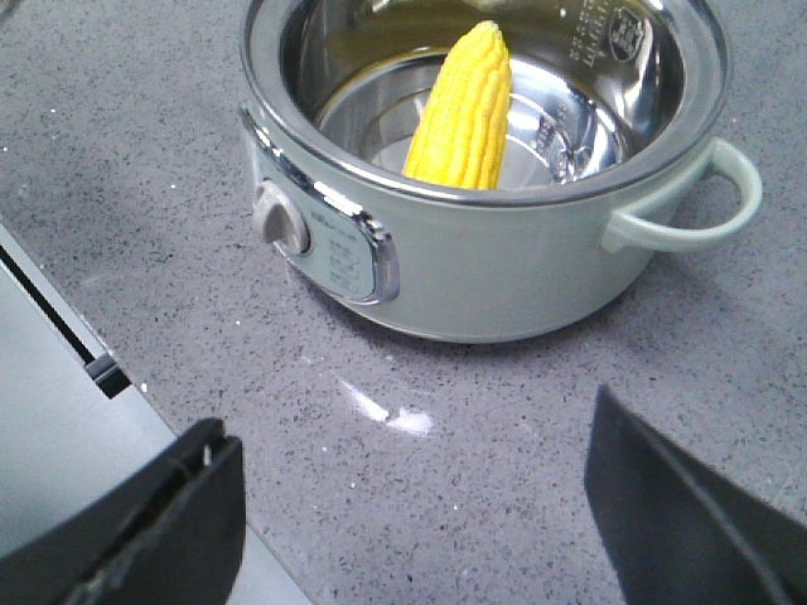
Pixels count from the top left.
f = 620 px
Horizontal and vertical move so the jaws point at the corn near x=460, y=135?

Shift 2.7 centimetres right and 3.2 centimetres up.

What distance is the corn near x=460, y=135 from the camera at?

The camera is 32.1 centimetres from the corn near x=460, y=135.

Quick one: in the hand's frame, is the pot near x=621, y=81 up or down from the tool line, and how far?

5.6 centimetres up.

